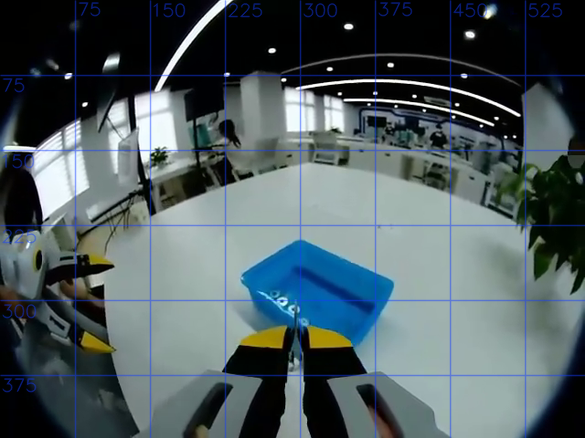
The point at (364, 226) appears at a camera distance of 0.45 m.
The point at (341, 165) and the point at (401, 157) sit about 0.99 m from each other.
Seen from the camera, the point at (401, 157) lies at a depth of 2.10 m.
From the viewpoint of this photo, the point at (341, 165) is 2.83 m away.
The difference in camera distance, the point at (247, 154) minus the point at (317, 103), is -3.01 m.
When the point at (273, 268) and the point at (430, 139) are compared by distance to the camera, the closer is the point at (273, 268).
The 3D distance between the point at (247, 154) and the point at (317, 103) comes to 4.58 m.
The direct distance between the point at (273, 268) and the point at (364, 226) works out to 0.27 m.
